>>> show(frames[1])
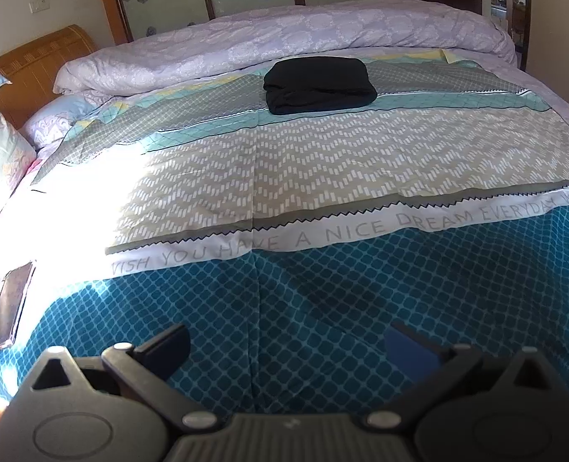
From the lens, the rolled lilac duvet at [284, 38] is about 0.946 m away.
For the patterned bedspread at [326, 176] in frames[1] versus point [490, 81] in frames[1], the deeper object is point [490, 81] in frames[1].
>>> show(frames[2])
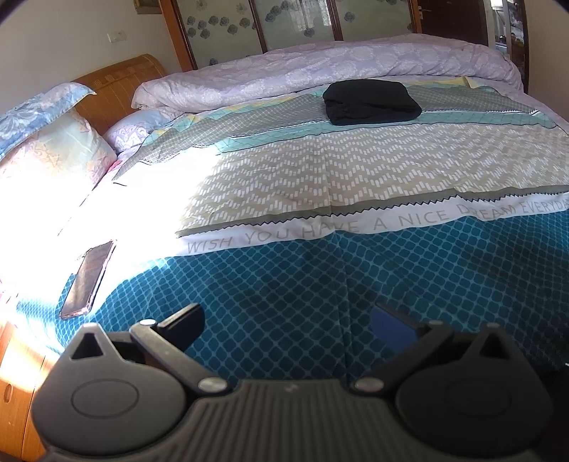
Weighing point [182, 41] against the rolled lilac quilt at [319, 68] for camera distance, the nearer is the rolled lilac quilt at [319, 68].
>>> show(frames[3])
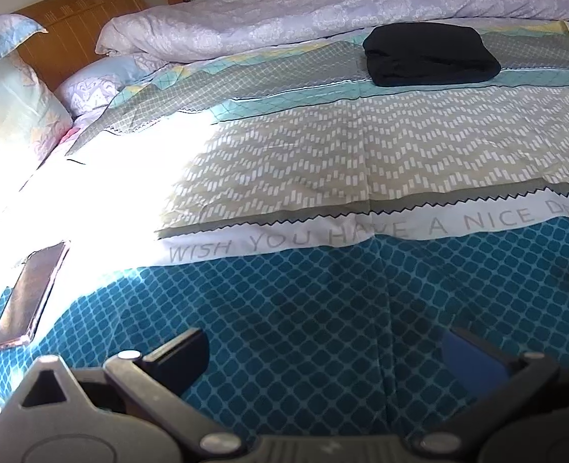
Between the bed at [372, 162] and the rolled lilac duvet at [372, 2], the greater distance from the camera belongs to the rolled lilac duvet.
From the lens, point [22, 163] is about 0.687 m away.
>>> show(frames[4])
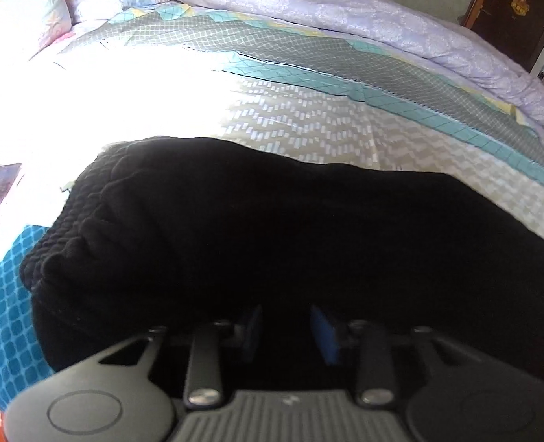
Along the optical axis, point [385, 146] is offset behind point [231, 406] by 0.274 m.
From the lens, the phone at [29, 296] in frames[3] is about 0.349 m away.
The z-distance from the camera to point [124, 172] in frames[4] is 0.158 m.
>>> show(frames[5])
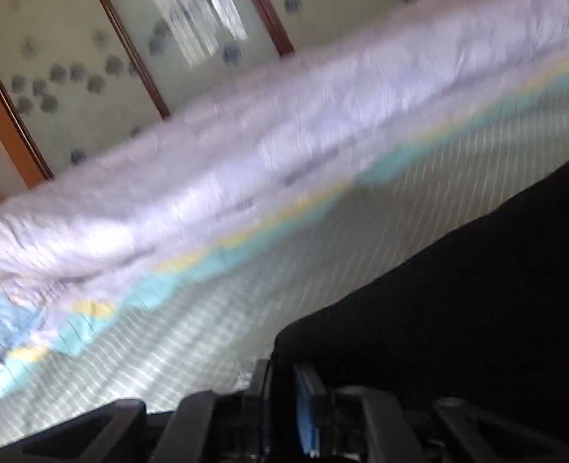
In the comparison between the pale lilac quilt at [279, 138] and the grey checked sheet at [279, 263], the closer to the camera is the grey checked sheet.
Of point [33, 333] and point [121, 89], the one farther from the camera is point [121, 89].
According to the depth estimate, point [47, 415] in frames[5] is 0.420 m from the camera.
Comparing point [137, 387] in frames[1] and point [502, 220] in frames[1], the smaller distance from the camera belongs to point [137, 387] in frames[1].
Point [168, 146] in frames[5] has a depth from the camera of 1.051 m.
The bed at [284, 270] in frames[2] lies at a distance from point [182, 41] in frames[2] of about 2.476 m.
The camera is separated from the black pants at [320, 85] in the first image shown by 0.571 m.
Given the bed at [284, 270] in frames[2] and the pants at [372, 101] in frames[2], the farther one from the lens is the pants.
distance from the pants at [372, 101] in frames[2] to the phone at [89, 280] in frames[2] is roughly 0.661 m
